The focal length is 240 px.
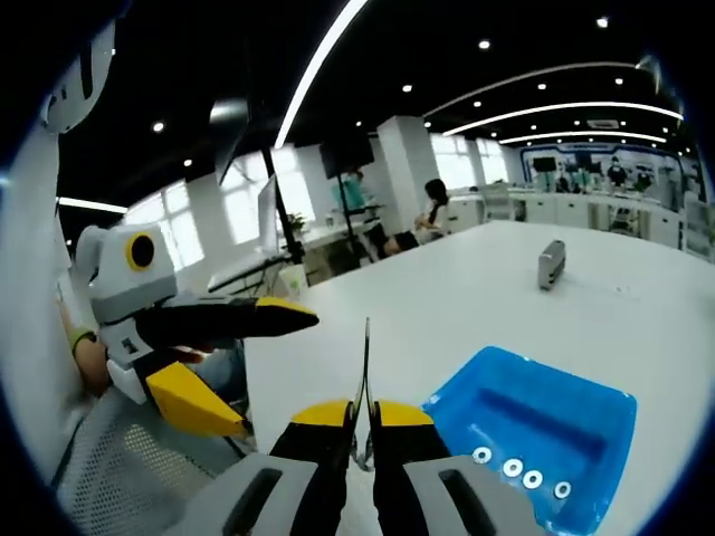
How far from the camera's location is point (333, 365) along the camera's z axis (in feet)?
1.030

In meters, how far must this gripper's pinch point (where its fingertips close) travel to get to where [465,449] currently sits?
0.113

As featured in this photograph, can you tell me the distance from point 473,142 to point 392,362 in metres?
6.809

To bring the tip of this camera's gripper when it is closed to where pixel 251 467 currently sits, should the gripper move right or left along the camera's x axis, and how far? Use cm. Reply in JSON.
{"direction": "left", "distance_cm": 3.4}

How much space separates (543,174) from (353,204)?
4.765 meters

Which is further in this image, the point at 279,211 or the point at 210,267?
the point at 210,267

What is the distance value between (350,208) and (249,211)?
2.689 meters

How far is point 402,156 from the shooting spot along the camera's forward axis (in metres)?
3.551

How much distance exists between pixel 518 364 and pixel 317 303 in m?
0.459

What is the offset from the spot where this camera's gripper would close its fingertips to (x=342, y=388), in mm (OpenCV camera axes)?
(-26, 62, 142)

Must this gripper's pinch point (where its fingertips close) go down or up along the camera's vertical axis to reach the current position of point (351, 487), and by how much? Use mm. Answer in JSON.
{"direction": "down", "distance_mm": 105}

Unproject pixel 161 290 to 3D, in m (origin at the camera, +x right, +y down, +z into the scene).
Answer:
(-0.152, 0.004, 0.133)

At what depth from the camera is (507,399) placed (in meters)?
0.172

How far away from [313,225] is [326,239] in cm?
240.0

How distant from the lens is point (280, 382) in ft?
0.985

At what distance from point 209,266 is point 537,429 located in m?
4.409

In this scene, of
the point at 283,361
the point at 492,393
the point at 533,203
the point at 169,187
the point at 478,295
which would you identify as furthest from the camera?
the point at 169,187

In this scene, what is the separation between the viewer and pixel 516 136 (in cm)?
437.2

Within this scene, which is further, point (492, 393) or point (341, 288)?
point (341, 288)

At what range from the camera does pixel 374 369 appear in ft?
0.950

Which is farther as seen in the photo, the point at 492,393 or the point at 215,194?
the point at 215,194

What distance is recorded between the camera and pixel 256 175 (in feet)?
11.704

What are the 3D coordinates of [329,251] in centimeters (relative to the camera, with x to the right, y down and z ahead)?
(-38.1, -41.2, 283.0)

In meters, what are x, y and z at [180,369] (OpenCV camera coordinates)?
(-0.078, 0.036, 0.076)

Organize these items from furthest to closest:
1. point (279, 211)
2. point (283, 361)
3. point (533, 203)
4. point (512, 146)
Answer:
point (512, 146) → point (533, 203) → point (279, 211) → point (283, 361)

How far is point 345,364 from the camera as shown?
312 millimetres

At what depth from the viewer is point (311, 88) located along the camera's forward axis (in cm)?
223.1
